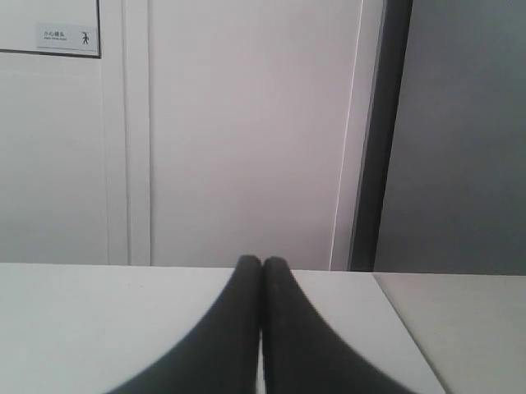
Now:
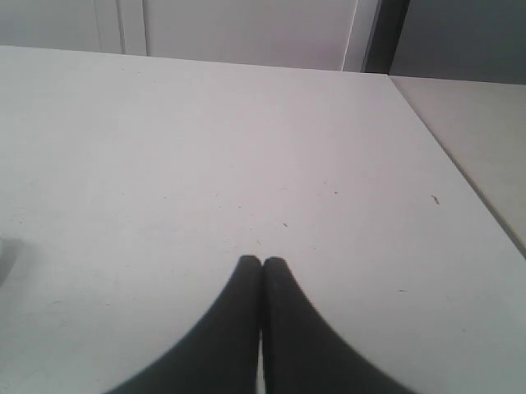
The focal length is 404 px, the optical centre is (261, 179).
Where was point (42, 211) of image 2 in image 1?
out of view
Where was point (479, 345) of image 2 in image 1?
out of view
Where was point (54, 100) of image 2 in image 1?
[70, 328]
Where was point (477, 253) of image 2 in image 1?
out of view
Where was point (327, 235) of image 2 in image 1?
out of view
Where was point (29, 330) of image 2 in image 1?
out of view
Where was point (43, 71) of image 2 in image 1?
[62, 293]
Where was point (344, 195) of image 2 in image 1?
out of view
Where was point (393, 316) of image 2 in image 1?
out of view
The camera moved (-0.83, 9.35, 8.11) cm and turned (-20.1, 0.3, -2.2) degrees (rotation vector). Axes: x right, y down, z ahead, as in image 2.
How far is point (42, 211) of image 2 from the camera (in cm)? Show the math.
In image 1: out of view, so can't triangulate
Depth by eye ≈ 36.2 cm
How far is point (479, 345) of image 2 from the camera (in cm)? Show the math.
In image 1: out of view, so can't triangulate
Depth by eye ≈ 28.4 cm
